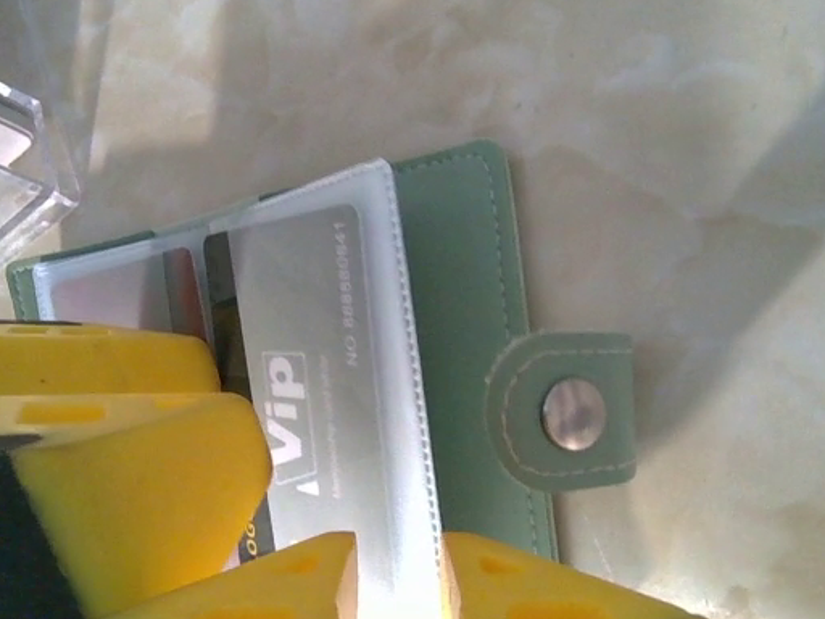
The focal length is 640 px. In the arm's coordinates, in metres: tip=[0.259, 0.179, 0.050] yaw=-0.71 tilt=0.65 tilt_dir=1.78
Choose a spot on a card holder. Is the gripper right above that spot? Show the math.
Card holder: pixel (461, 286)
Where the gripper would land: (503, 487)
Offset right in the picture ~ -0.010 m
Offset up in the picture ~ 0.040 m
Picture right, in the arm's axes = (cos(yaw), sin(yaw)) = (cos(-0.71), sin(-0.71)) = (0.758, -0.652)
Picture up, in the arm's axes = (-sin(yaw), cos(yaw)) = (0.652, 0.758)
Move = offset right * picture right + offset up * picture up = -0.010 * (0.758, -0.652) + 0.040 * (0.652, 0.758) = (0.019, 0.037) m
Target = tip + move = (0.259, 0.179) + (0.019, 0.037) = (0.278, 0.216) m
Distance to move = sqrt(0.019**2 + 0.037**2) = 0.042 m
Lined up (within 0.02 m)? 0.042 >= 0.02, so no
